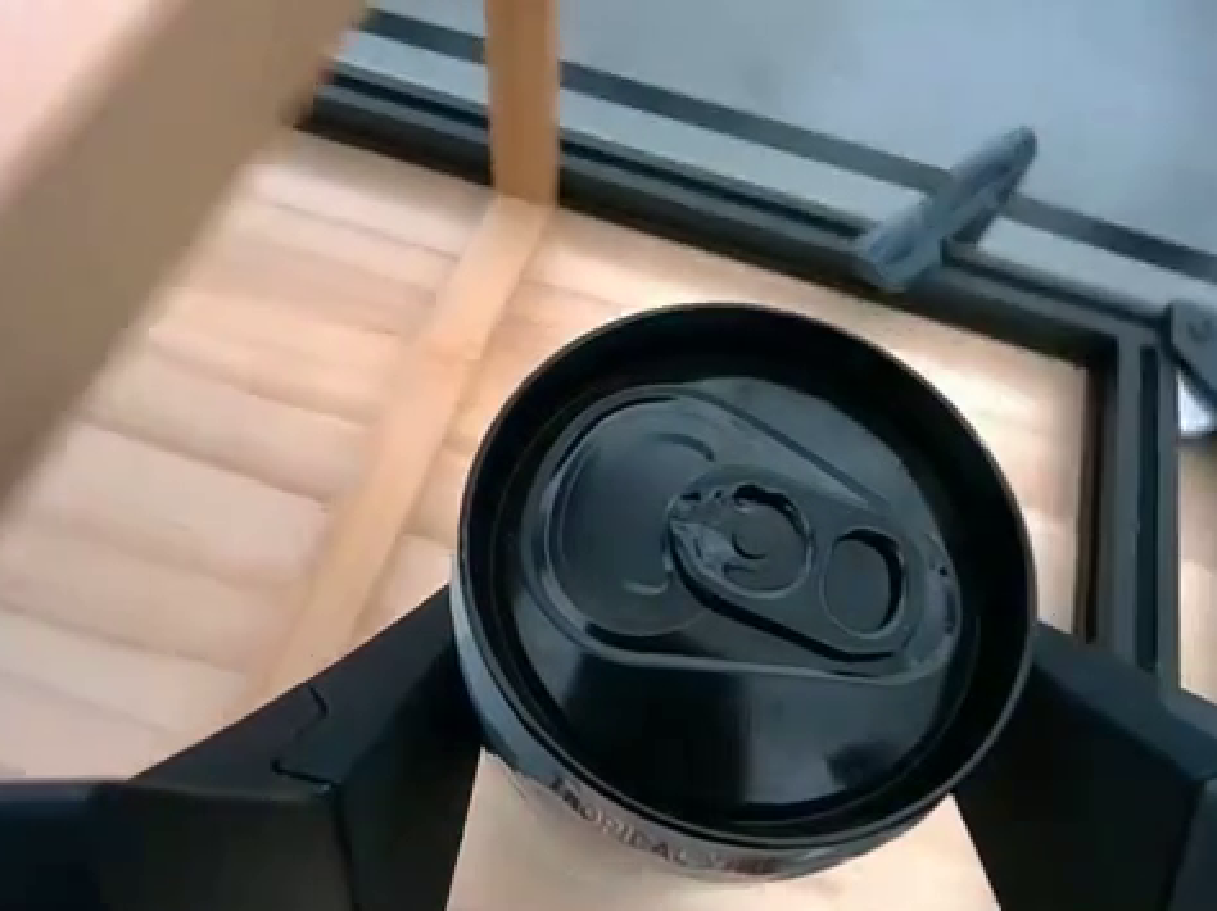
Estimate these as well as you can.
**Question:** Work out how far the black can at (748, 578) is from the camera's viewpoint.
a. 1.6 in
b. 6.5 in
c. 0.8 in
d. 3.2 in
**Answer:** d

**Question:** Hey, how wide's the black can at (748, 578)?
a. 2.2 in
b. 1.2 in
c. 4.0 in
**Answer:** a

